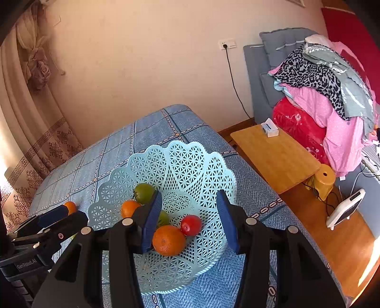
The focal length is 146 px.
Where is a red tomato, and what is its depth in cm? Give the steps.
Position in the image: (191, 225)
Endpoints: (179, 225), (202, 225)
Size in pixels = 202 - 179 = 23 px
Physical size ~ 2.5 cm
Distance from the camera = focal length * physical size / size in pixels = 146 * 2.5 / 23 = 15.9 cm
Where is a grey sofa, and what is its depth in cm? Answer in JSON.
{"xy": [259, 71], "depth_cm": 106.7}
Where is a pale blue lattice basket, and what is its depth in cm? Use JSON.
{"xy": [190, 161], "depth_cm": 21.6}
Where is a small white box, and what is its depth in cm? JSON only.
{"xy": [270, 128], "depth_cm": 89.0}
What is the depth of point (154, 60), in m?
0.921
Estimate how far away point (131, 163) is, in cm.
23.9
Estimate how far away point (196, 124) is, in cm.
36.4
